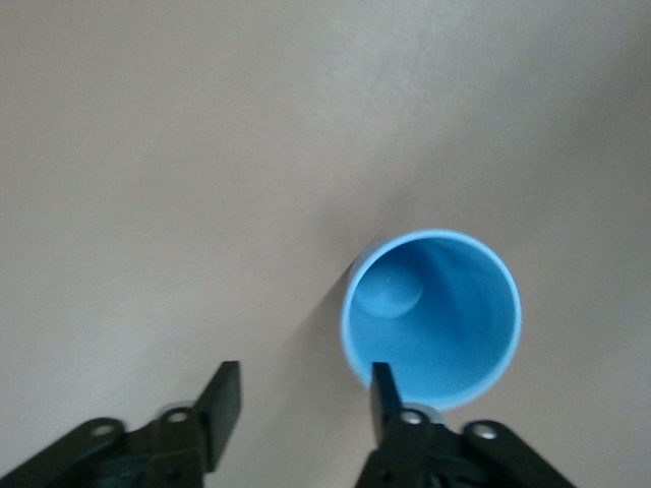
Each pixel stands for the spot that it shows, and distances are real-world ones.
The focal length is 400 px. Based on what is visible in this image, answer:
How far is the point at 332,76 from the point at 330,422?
252 mm

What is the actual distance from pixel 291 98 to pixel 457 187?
0.437 feet

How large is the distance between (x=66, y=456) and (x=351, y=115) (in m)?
0.243

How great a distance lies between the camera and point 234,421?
0.151 m

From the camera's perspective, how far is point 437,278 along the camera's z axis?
10.66 inches

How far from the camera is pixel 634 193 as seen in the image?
0.950 feet

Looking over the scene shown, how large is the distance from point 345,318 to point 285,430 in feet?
0.465

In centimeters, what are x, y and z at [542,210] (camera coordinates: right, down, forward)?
(15.7, -2.8, 28.8)

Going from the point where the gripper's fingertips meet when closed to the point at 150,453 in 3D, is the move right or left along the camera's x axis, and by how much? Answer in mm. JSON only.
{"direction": "left", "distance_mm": 35}

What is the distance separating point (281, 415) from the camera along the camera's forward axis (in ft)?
0.966

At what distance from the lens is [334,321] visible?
0.289 m

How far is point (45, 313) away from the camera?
279 millimetres

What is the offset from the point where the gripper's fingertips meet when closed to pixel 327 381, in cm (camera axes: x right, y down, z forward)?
(0.9, 3.7, 12.9)

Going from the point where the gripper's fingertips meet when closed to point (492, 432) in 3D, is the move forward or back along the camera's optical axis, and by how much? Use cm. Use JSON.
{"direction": "back", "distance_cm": 6.0}

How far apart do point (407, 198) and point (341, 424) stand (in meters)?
0.176

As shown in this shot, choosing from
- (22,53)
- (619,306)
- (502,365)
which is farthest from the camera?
(619,306)

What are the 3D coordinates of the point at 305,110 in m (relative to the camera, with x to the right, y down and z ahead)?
(-0.016, -0.096, 0.273)

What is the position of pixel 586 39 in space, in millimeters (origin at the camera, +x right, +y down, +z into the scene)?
(183, -148, 277)

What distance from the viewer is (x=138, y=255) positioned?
0.278 meters

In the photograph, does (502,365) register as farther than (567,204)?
No

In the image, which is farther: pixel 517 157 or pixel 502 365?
pixel 517 157

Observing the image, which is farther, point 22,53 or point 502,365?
point 22,53

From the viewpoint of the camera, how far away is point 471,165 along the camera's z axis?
0.282 meters

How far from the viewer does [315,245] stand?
0.283 metres

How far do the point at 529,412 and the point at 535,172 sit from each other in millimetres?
183

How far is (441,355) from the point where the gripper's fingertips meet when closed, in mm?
95

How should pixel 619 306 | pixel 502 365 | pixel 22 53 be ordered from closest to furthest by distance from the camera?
1. pixel 502 365
2. pixel 22 53
3. pixel 619 306
